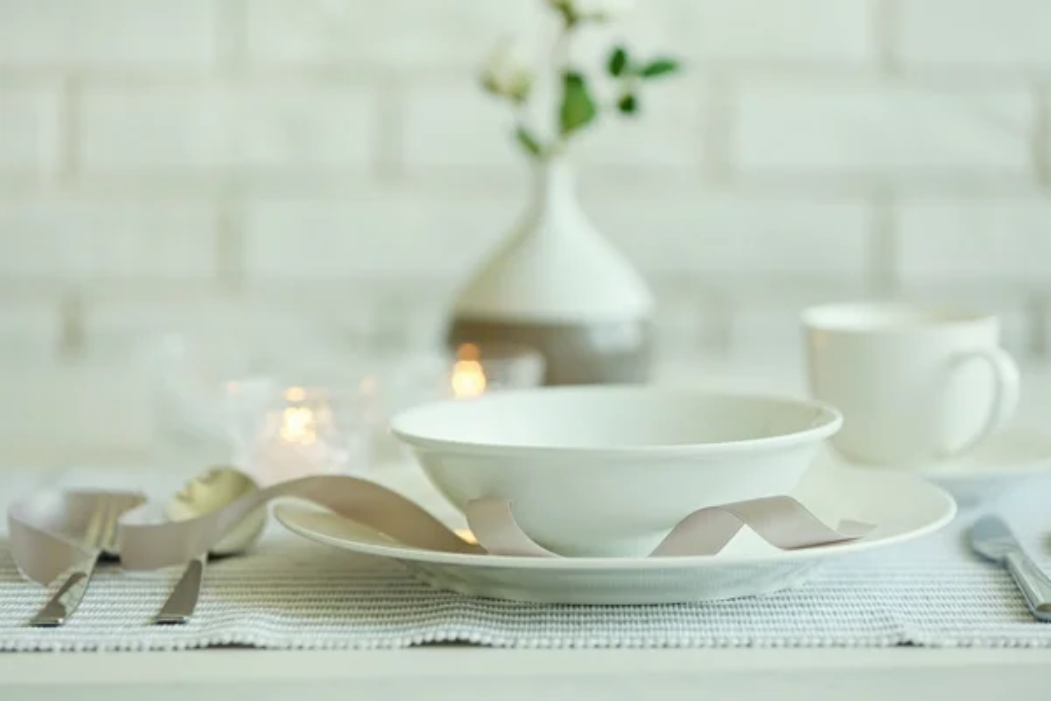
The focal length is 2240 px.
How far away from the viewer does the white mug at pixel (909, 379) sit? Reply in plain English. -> That's 1138 millimetres.
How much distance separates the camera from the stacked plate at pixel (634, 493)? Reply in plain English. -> It's about 867 millimetres away.
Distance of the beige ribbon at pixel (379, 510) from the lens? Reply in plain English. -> It's roughly 936 millimetres from the lens.
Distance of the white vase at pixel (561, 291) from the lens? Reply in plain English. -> The white vase at pixel (561, 291) sits about 1358 millimetres away.
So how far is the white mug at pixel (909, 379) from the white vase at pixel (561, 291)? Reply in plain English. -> They're about 285 millimetres apart.
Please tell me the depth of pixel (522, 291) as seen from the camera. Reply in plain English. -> Close to 1362 millimetres.
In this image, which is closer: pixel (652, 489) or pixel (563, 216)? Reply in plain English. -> Pixel (652, 489) is closer to the camera.
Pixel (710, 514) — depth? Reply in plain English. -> Roughly 868 millimetres.
